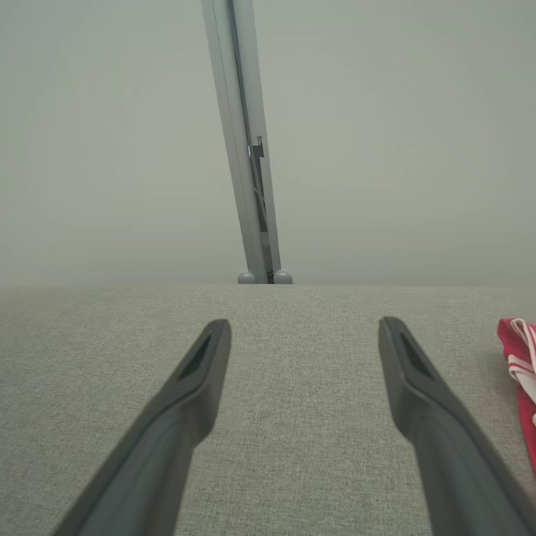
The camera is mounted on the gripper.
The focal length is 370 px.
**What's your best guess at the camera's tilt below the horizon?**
approximately 24 degrees

